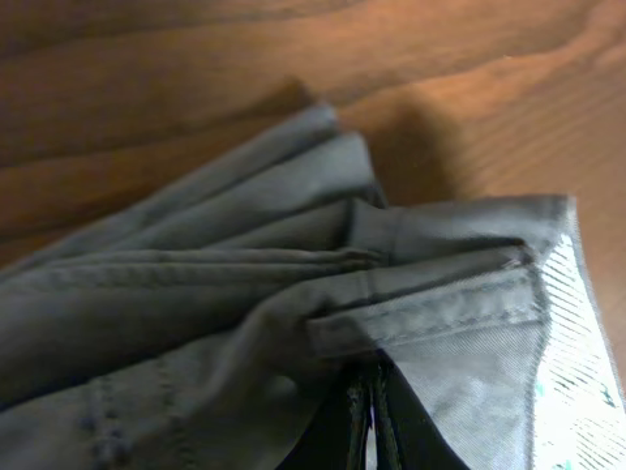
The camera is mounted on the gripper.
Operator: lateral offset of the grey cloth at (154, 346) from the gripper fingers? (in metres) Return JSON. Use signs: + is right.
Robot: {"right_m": -0.047}
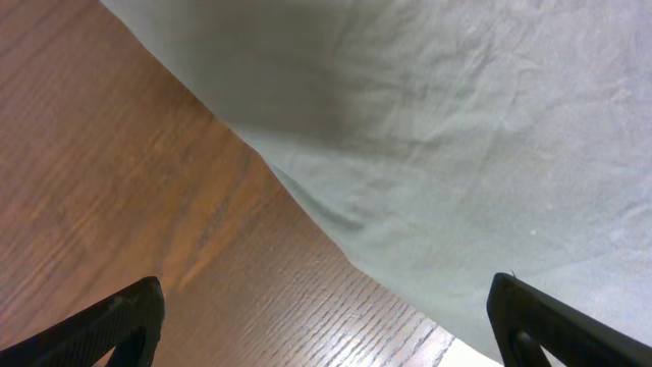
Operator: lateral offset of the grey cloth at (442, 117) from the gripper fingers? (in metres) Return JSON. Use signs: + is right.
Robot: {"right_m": 0.066}
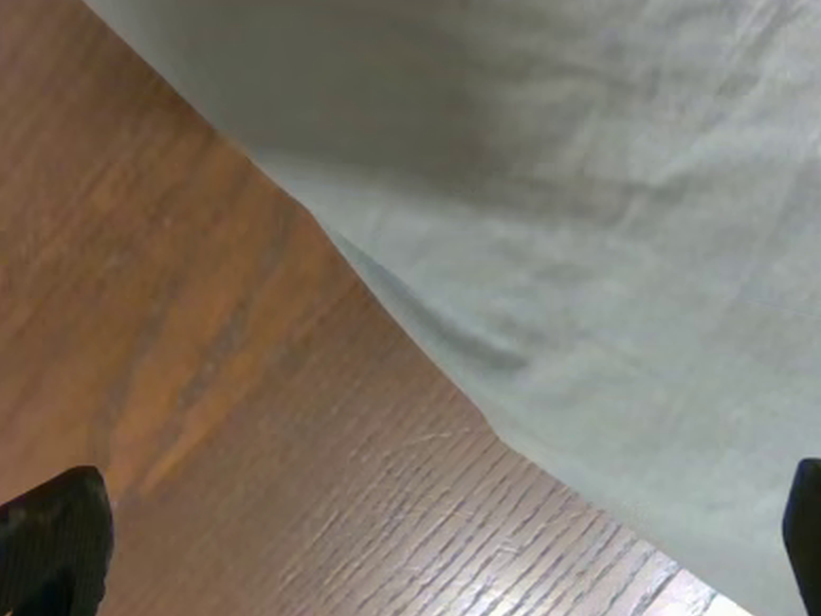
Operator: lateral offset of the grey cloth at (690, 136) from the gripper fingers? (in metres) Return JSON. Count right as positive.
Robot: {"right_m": 0.066}
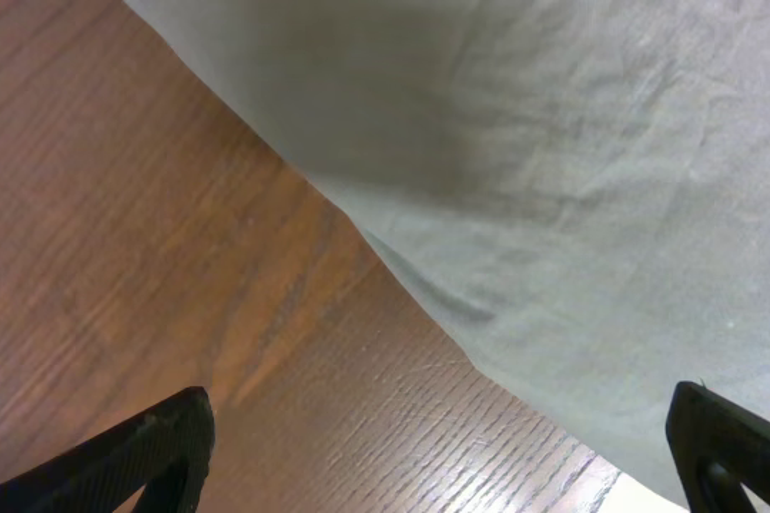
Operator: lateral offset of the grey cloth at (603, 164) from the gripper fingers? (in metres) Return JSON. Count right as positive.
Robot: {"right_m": 0.066}
